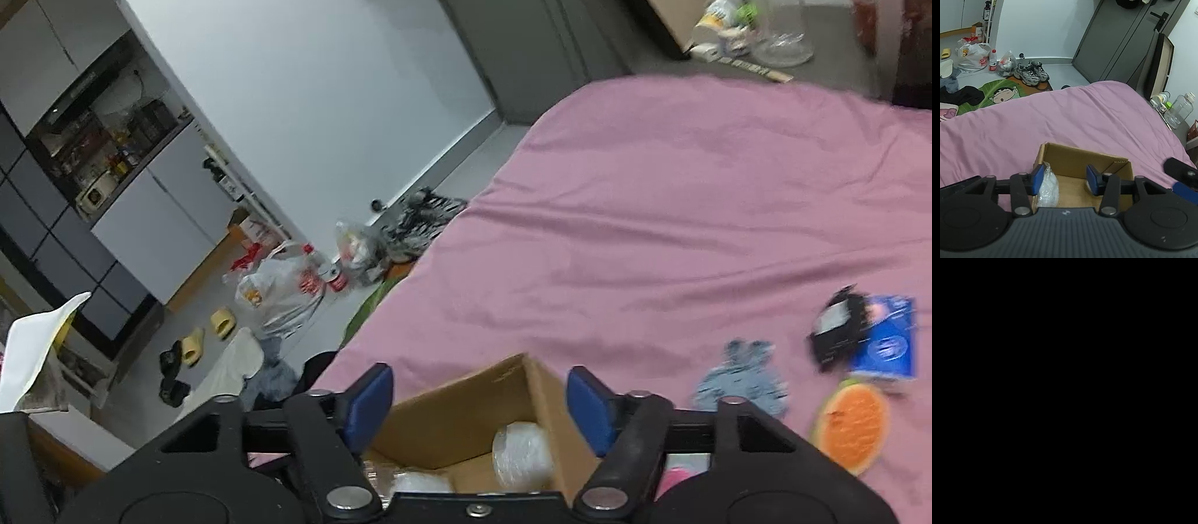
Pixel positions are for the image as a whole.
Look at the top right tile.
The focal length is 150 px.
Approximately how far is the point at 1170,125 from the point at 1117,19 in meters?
1.048

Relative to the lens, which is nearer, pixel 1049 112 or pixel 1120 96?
pixel 1049 112

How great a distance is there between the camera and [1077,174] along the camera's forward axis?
273 mm

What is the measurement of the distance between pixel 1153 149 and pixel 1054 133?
1.113 feet

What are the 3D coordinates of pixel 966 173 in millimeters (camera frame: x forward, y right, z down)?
(218, -192, 82)

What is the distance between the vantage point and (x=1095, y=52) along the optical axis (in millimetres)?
1345

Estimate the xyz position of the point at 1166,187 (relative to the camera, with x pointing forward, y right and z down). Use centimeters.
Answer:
(34.0, 28.6, 16.9)

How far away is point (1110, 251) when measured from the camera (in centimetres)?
3.6

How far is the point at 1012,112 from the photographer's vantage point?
330mm

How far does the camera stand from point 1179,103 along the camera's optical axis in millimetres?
620

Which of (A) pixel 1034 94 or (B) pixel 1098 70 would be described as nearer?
(A) pixel 1034 94

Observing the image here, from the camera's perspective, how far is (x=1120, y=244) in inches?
1.52

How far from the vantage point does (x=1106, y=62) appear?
51.00 inches

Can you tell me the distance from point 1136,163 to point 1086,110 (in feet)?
0.674

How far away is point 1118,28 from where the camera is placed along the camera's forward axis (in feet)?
3.472

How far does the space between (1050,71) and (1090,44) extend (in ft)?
1.716

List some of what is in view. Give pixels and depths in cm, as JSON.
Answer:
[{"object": "cardboard box", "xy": [1079, 159], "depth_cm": 23.5}, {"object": "pink sheet", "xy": [1067, 119], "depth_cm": 37.8}]

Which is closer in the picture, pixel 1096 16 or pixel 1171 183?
pixel 1171 183
